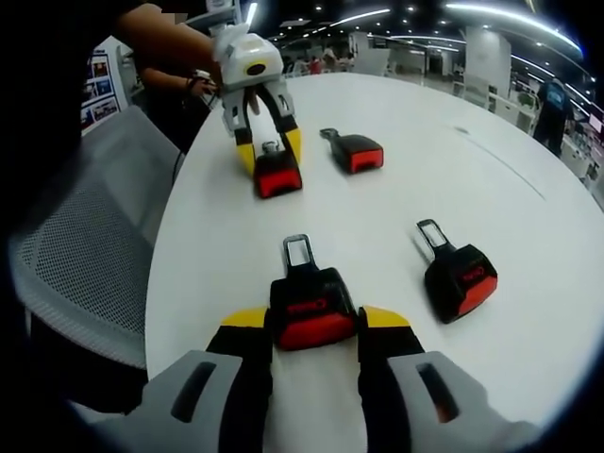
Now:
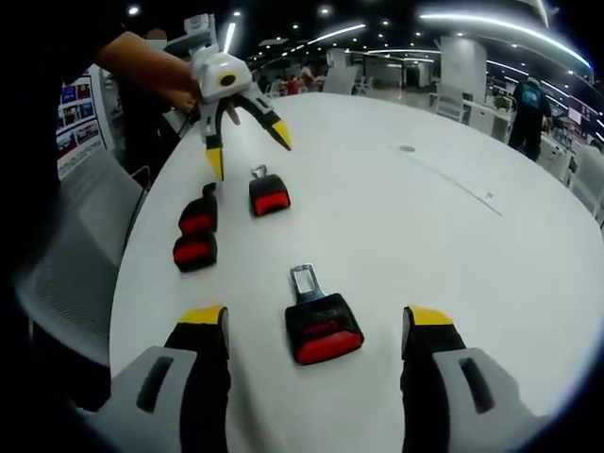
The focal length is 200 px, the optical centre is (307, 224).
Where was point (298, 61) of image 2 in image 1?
[319, 43]
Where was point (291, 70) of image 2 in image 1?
[312, 51]
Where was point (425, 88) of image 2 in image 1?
[447, 77]
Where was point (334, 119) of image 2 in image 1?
[382, 97]
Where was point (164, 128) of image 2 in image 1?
[190, 102]
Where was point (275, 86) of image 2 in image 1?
[297, 66]
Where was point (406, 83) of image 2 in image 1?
[428, 70]
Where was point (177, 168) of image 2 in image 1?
[218, 134]
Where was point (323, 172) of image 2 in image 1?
[395, 143]
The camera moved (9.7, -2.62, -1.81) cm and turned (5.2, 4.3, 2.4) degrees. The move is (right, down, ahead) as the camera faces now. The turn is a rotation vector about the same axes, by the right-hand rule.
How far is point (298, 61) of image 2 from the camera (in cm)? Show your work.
In image 1: (319, 43)
Lens distortion: too large to triangulate
Depth: about 435.1 cm
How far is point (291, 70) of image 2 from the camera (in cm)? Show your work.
In image 1: (312, 51)
Lens distortion: too large to triangulate
Depth: about 446.1 cm
